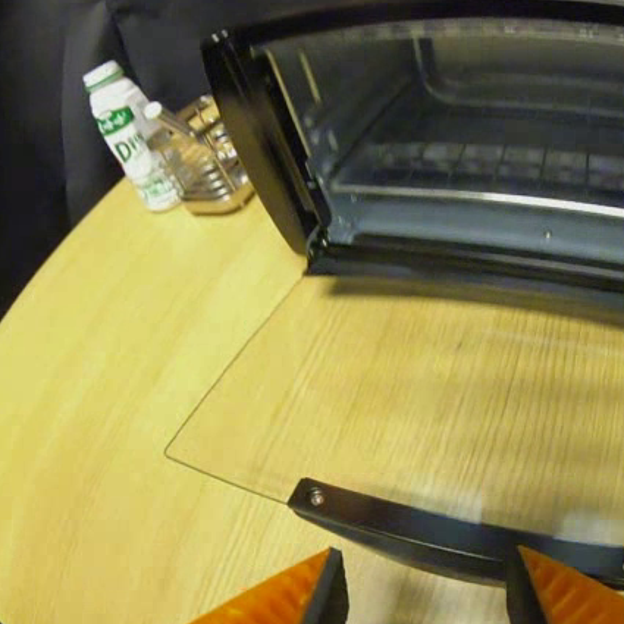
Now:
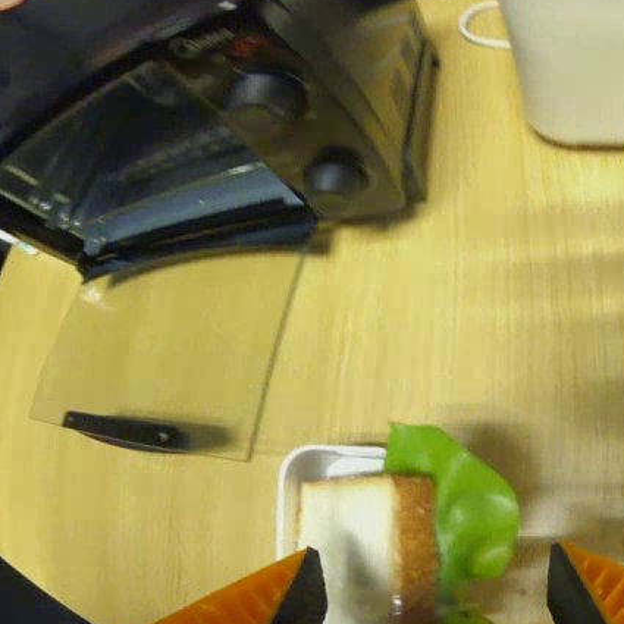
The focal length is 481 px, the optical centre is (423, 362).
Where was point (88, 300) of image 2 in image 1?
[306, 302]
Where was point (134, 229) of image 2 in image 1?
[432, 232]
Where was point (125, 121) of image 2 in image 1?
[398, 89]
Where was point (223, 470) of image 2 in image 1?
hidden
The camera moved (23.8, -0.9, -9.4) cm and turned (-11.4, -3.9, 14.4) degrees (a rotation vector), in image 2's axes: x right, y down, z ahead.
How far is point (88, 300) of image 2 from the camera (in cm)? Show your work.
In image 1: (306, 302)
Lens distortion: too large to triangulate
Estimated depth ≈ 36.3 cm
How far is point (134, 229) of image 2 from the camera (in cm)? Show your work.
In image 1: (432, 232)
Lens distortion: too large to triangulate
Estimated depth ≈ 34.0 cm
